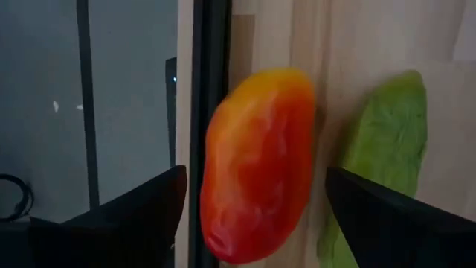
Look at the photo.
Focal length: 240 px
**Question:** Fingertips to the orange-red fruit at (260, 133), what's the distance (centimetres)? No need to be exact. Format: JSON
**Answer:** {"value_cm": 3}

